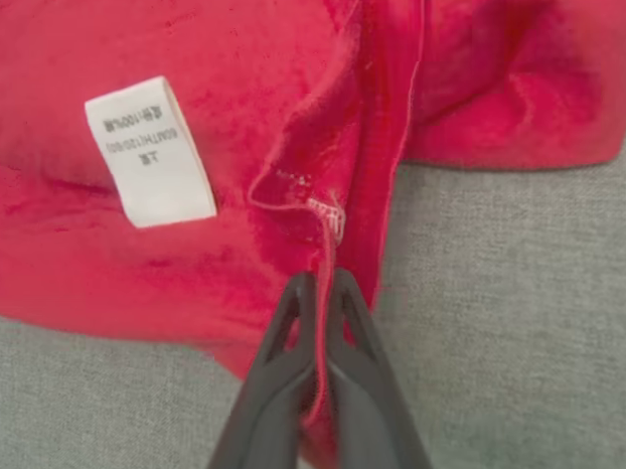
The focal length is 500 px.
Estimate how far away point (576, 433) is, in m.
0.10
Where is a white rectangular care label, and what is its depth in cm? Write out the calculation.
Location: (151, 149)
Edges: (123, 90), (177, 222)
Size in the image = sqrt((177 - 123)^2 + (222 - 90)^2) = 143 px
Actual size ≈ 3.7 cm
Distance from the camera = focal length * actual size / size in the image = 500 * 3.7 / 143 = 12.9 cm
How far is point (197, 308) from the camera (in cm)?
14.0
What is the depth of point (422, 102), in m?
0.12
